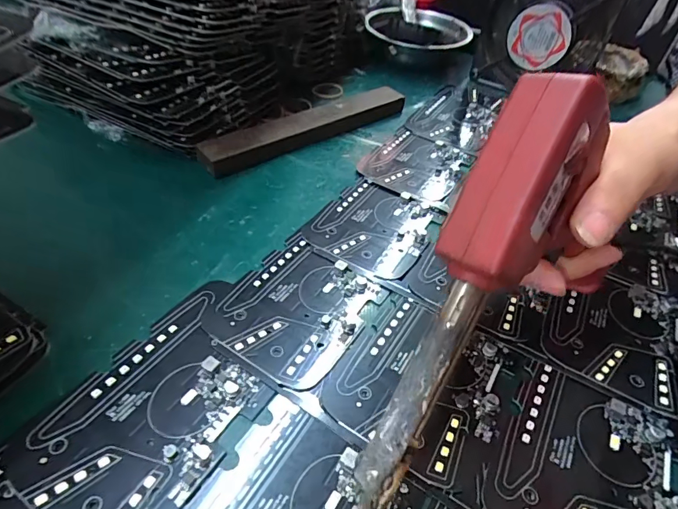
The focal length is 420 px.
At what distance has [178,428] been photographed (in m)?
0.19

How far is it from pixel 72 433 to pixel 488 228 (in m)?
0.19

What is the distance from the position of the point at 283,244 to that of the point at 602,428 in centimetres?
20.0

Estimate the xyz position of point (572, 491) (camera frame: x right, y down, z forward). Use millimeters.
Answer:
(99, 100, 179)

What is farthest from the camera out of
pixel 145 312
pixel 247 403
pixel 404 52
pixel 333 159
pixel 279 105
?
pixel 404 52

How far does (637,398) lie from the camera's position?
0.21m

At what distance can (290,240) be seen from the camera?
0.920ft

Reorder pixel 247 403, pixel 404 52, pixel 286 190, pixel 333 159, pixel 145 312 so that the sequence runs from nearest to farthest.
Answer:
pixel 247 403, pixel 145 312, pixel 286 190, pixel 333 159, pixel 404 52

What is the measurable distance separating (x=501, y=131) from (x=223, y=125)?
0.833 ft

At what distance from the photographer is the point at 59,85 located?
1.171ft

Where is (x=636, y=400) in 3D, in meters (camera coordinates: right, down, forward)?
(0.148, 0.072, 0.211)

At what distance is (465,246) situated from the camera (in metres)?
0.15

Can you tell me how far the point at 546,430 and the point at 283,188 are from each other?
0.23 metres

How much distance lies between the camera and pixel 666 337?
24.1 cm

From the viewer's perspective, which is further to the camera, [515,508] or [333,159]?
[333,159]

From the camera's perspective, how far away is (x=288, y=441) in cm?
18.7

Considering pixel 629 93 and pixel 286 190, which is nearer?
pixel 286 190

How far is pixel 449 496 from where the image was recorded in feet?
0.57

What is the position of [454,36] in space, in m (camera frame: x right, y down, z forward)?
(0.147, -0.277, 0.537)

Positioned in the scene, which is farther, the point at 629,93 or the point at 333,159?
the point at 629,93

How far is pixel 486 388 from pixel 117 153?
0.32 metres

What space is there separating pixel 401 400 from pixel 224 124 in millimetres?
280

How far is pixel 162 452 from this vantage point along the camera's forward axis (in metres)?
0.18
